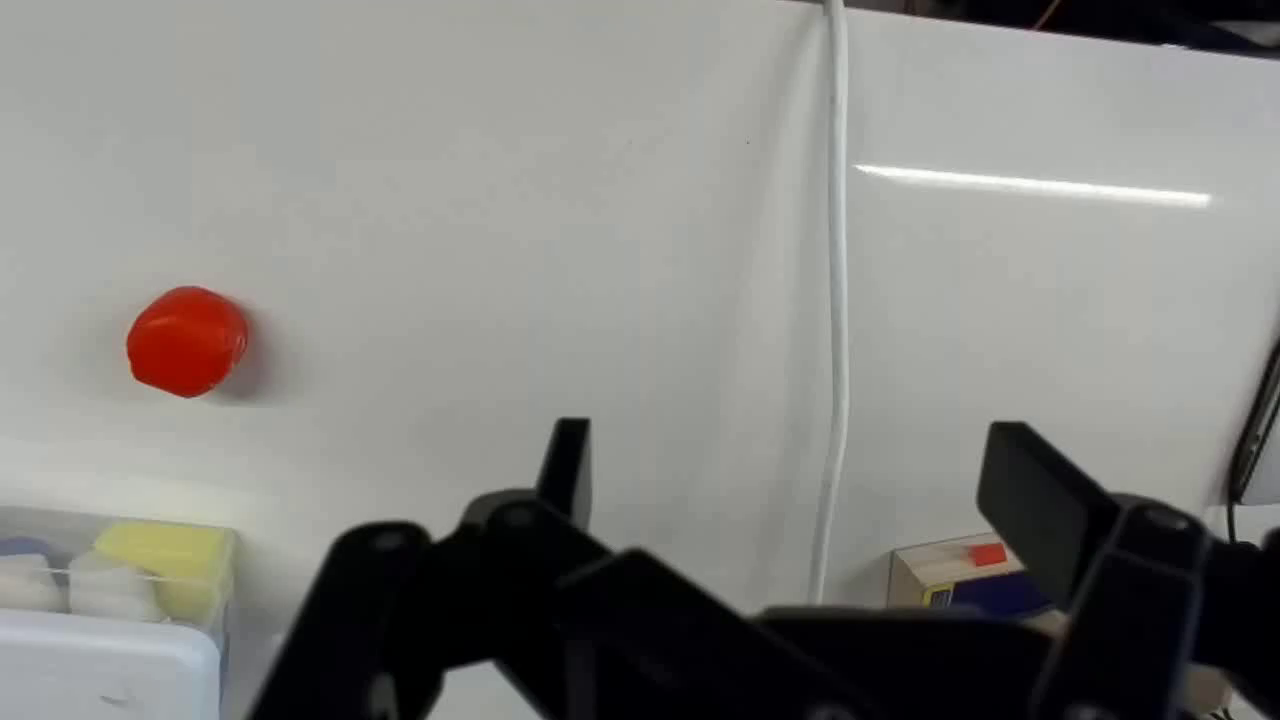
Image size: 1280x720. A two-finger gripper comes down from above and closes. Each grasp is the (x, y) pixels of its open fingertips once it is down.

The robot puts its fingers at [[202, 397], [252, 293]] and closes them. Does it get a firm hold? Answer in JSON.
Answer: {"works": true}

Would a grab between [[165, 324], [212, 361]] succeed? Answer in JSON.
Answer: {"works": false, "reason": "too_narrow"}

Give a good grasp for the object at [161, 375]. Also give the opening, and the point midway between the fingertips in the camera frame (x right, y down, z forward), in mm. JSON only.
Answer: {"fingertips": [[140, 286], [252, 376]], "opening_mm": 71, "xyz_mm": [-245, -16, 403]}

